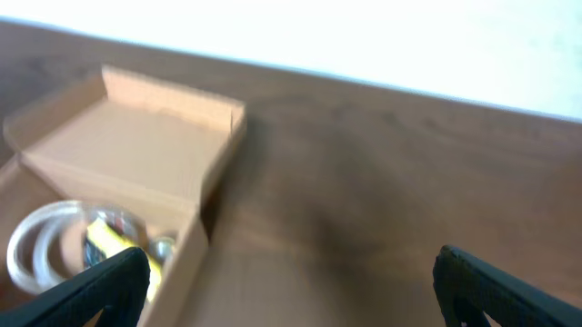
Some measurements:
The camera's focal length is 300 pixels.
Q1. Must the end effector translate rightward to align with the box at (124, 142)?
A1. no

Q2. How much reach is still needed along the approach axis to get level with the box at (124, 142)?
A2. 9 in

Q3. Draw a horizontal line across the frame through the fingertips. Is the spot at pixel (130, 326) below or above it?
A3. below

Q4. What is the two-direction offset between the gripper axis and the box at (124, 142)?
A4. 7 in to the left / 2 in down

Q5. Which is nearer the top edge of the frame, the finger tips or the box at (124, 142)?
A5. the box at (124, 142)

